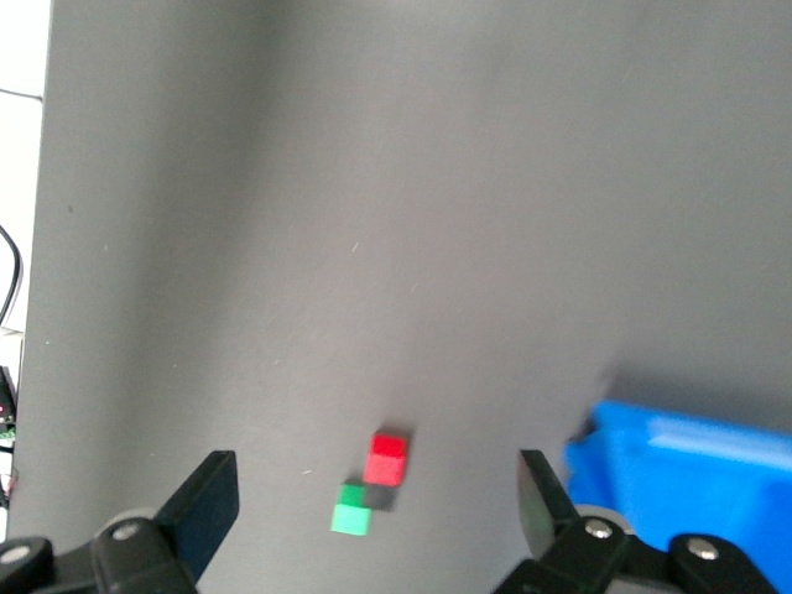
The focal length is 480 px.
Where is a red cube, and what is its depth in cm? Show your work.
Location: (386, 463)
Edge pixels: (382, 484), (390, 436)
Size in pixels = sqrt((390 - 382)^2 + (484 - 436)^2) = 49 px
Actual size: about 5.0 cm
Distance = focal length * actual size / size in pixels = 480 * 5.0 / 49 = 49.0 cm
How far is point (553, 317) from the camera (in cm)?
47.9
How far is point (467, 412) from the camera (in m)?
0.505
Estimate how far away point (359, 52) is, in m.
0.416
